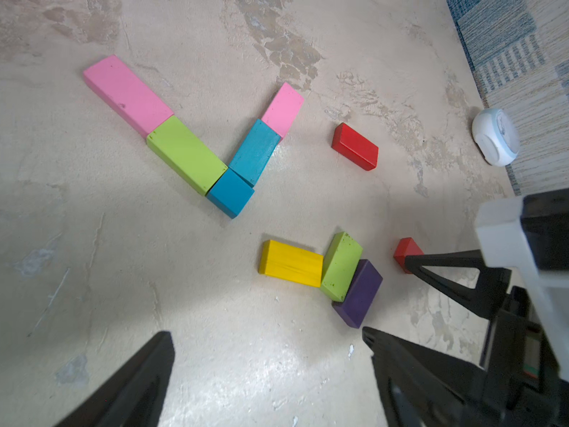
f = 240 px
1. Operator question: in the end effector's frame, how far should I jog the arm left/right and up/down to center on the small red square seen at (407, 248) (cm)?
right by 16.0 centimeters; down by 8.4 centimeters
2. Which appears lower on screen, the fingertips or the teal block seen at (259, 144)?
the fingertips
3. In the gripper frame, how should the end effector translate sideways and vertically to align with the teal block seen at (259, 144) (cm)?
left by 1.6 centimeters; up by 3.6 centimeters
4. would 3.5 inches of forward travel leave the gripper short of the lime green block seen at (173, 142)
yes
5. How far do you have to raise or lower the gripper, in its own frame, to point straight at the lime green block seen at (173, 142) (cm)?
up by 4.6 centimeters
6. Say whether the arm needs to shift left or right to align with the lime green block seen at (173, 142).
left
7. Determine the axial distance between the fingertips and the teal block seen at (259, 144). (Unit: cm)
17.0 centimeters
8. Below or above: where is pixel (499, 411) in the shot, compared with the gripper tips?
below
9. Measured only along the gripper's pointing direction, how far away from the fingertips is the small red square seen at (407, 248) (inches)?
7.0 inches
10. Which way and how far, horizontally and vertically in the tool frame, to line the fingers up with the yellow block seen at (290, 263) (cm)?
right by 1.3 centimeters; down by 5.1 centimeters
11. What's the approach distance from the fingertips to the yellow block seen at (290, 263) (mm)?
110 millimeters
